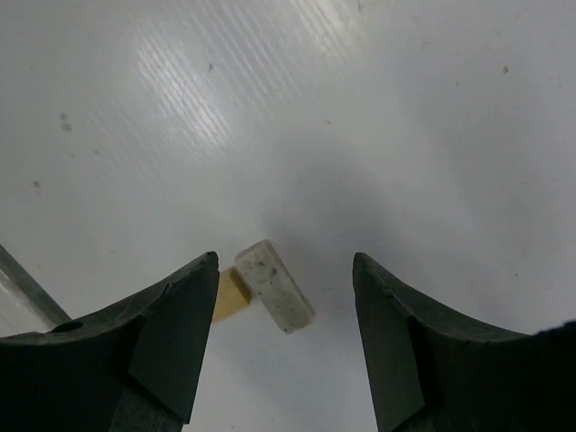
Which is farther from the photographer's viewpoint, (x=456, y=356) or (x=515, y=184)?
(x=515, y=184)

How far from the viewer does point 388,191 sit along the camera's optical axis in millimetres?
192

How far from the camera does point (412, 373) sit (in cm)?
7.0

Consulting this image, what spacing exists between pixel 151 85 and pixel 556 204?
224 mm

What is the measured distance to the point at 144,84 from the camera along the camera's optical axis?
0.185 meters

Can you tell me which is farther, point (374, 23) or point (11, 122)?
point (11, 122)

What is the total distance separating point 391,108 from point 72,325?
6.40 inches

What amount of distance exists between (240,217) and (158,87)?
80 mm

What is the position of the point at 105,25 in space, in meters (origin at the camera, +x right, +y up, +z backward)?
(-0.091, 0.095, -0.179)

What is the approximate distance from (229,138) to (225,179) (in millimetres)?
22

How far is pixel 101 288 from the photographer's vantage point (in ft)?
0.726

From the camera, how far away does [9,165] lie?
0.666ft

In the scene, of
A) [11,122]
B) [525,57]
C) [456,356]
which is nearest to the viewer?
[456,356]

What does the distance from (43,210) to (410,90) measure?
21.5cm

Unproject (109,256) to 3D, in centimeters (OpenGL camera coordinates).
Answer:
(-10.6, -2.4, -21.5)

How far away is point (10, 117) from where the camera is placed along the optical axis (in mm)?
195

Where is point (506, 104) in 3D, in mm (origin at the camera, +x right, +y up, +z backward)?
(110, 56, -176)

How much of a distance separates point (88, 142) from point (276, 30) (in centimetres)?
11.7

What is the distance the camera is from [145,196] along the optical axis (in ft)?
0.664

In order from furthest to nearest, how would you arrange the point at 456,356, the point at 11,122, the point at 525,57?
the point at 11,122 → the point at 525,57 → the point at 456,356

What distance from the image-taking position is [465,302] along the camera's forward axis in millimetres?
207

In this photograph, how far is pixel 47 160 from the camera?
201 mm

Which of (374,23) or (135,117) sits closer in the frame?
(374,23)
